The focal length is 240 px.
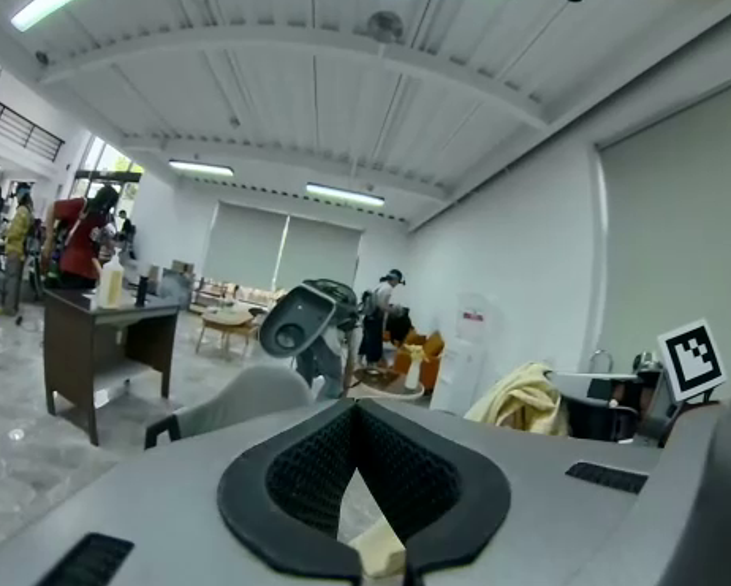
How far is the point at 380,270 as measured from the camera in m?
4.673

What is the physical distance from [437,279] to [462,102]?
241.9 centimetres

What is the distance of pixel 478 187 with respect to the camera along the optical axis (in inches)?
112.42

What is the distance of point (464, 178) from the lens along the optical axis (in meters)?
2.893

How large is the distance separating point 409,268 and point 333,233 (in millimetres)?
1668

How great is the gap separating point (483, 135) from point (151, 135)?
4.749 m

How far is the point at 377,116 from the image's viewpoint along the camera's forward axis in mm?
2111

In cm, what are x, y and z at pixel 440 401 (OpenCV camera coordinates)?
(75.0, 107.5, 223.8)

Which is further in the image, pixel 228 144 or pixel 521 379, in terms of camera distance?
pixel 228 144

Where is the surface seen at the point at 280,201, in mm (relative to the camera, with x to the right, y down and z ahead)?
(-1608, -1744, 4224)

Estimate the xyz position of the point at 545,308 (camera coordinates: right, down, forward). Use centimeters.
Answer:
(140.1, 12.7, 165.0)

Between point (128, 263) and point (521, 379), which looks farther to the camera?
point (128, 263)

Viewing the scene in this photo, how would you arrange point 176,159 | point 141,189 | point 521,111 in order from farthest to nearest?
point 141,189 > point 176,159 > point 521,111

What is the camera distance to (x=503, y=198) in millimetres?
2338

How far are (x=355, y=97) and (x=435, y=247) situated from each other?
2.578m

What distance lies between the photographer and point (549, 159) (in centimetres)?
169.5

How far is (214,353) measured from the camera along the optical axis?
2639 millimetres

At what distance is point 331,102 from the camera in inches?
77.93

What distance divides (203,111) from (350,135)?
1.887m

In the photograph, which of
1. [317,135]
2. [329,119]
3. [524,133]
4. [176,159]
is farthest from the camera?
[176,159]

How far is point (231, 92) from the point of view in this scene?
6.030 ft

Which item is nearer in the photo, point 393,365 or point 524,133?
point 524,133

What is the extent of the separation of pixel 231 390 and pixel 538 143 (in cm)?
280.5
